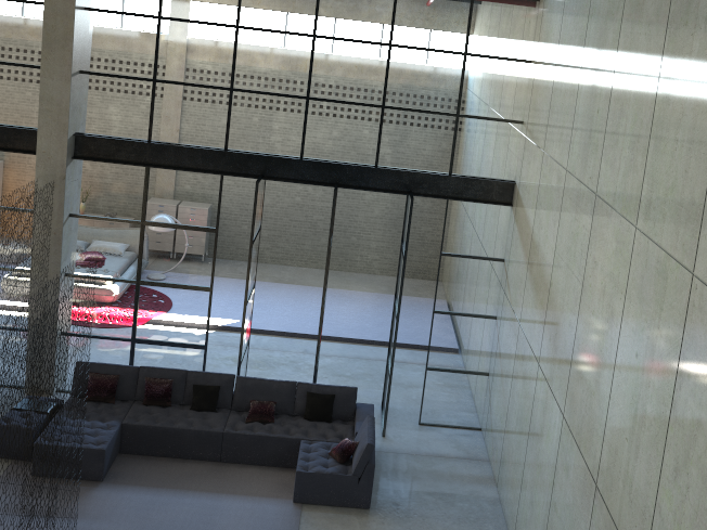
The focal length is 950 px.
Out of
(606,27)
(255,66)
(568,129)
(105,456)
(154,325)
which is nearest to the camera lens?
(606,27)

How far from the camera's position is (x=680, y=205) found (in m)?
6.73

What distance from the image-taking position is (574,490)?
9069 millimetres

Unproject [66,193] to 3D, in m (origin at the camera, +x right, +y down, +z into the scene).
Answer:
(-4.01, -1.02, 13.64)

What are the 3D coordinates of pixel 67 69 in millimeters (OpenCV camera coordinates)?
(-3880, -2660, 13012)

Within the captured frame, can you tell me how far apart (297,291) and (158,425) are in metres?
7.58

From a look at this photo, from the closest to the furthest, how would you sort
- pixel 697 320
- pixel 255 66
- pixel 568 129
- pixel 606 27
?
pixel 697 320 < pixel 606 27 < pixel 568 129 < pixel 255 66

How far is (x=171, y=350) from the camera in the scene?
14.5 m

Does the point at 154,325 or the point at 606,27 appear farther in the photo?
the point at 154,325

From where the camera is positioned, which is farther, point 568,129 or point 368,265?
point 368,265

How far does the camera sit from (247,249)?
22.2m

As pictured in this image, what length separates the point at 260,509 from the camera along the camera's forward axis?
39.3 feet

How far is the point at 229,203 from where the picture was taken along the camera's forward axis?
71.9 feet

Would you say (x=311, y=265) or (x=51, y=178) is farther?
(x=311, y=265)

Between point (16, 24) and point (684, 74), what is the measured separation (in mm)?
9786

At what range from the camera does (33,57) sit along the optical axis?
13.4 meters

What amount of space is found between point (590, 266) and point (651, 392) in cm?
222

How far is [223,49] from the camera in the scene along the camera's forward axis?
13278 millimetres

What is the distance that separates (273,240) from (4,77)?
944cm

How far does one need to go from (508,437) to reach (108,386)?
537cm

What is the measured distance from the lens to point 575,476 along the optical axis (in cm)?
907

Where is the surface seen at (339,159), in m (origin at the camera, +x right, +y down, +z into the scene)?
(-0.20, -1.51, 13.66)

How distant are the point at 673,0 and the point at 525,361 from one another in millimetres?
5698
